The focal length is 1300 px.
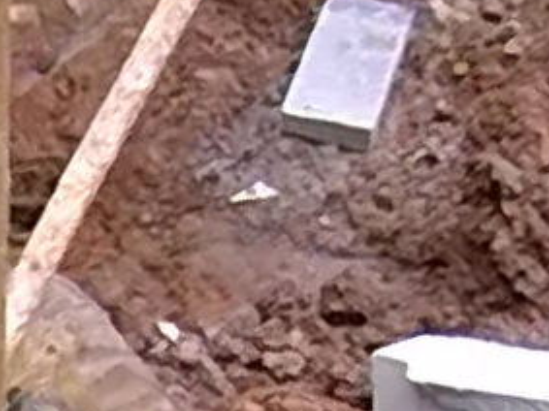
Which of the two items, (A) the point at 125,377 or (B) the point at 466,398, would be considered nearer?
(B) the point at 466,398

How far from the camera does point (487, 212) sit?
1.084 meters

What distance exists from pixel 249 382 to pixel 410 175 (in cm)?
38.0

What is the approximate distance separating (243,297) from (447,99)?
422mm

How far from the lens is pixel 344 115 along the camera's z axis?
145.7cm

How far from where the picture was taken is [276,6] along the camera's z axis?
1.635 meters

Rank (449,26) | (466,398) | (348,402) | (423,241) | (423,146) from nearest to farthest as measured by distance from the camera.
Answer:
(466,398) → (348,402) → (423,241) → (423,146) → (449,26)

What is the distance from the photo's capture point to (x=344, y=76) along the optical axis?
4.988 ft

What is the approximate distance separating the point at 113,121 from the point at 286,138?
28.43 inches

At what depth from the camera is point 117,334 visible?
3.661ft

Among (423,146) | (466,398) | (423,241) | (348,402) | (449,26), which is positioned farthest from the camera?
(449,26)

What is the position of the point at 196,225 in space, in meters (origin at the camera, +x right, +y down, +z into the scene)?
(-0.079, 0.021, 1.328)

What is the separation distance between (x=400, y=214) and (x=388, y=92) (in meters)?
0.237

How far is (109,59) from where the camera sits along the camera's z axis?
5.149 ft

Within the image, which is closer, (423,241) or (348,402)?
(348,402)

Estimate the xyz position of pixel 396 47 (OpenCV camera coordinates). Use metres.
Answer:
(0.145, -0.188, 1.543)

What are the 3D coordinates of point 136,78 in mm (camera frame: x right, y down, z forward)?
(-82, -76, 774)

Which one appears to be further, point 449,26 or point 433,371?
point 449,26

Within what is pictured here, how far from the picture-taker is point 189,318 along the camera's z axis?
3.840 ft

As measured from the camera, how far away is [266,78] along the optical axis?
1539mm

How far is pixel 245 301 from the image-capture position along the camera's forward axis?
3.842 feet

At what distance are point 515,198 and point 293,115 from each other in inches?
18.17

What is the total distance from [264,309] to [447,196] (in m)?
0.271
